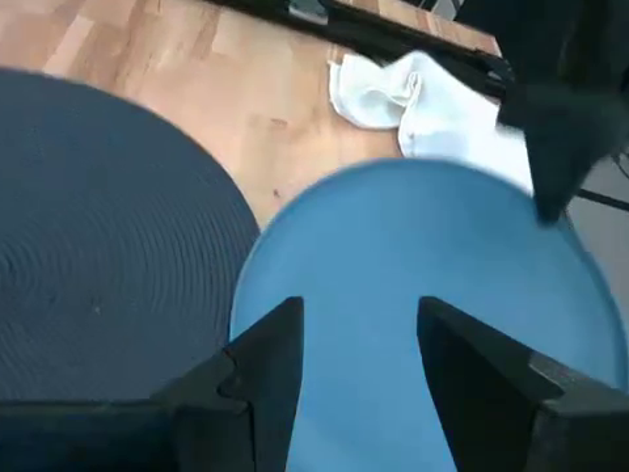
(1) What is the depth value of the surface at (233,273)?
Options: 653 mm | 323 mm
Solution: 323 mm
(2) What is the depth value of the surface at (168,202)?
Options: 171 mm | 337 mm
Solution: 337 mm
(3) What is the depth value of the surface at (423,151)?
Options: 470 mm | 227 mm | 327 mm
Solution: 470 mm
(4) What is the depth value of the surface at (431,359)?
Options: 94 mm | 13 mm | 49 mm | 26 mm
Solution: 94 mm
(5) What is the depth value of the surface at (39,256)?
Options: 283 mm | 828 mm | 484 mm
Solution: 283 mm
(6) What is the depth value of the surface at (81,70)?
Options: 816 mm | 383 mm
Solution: 383 mm
